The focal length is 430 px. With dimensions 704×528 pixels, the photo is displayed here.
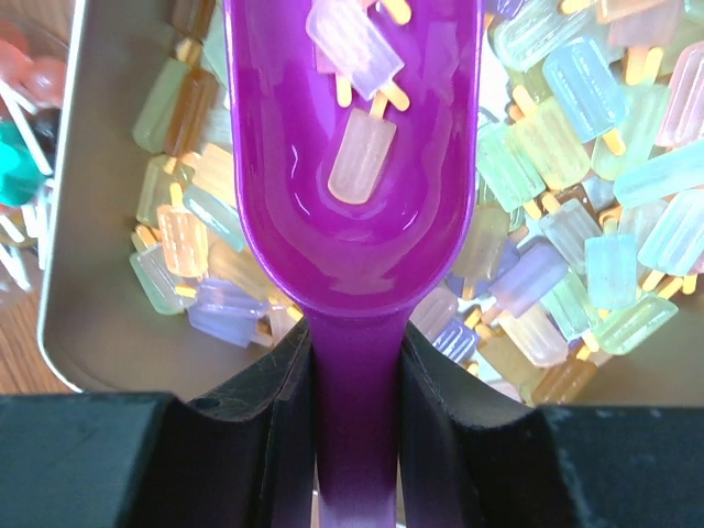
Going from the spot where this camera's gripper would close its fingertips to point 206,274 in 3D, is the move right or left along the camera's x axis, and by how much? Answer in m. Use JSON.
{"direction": "left", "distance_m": 0.055}

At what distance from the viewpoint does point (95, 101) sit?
0.103m

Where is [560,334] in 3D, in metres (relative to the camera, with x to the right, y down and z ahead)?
(0.073, 0.023, 0.157)

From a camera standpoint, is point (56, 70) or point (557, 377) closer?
point (56, 70)

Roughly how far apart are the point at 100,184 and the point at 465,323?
0.130 meters

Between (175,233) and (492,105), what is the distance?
0.368ft

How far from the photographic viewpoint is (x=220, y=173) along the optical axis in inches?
5.64

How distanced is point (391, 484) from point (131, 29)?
0.434 feet

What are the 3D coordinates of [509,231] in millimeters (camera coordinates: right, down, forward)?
(50, -13, 144)

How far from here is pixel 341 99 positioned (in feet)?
0.412

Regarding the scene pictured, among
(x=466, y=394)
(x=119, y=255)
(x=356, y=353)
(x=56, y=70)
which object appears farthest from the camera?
(x=119, y=255)

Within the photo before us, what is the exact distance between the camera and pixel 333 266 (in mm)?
116

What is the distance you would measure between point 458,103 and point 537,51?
32 millimetres

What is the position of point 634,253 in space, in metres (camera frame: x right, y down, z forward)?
(0.088, -0.006, 0.137)

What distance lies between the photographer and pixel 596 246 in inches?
5.49

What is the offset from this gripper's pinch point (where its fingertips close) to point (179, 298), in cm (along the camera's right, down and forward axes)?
(-6.8, -0.7, 1.6)

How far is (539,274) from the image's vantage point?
14.9 centimetres

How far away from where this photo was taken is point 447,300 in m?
0.160

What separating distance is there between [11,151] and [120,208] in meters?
0.031

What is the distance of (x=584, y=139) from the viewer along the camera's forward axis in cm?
12.5

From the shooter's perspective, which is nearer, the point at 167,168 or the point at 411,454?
the point at 411,454

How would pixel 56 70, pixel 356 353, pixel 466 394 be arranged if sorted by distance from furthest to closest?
pixel 56 70 > pixel 356 353 > pixel 466 394

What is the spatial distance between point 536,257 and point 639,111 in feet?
0.170

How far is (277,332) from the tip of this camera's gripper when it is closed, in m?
0.040

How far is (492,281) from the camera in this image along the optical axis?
154mm

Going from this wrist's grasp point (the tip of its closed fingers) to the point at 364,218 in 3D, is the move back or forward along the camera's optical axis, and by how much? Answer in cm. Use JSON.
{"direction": "back", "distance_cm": 1.9}
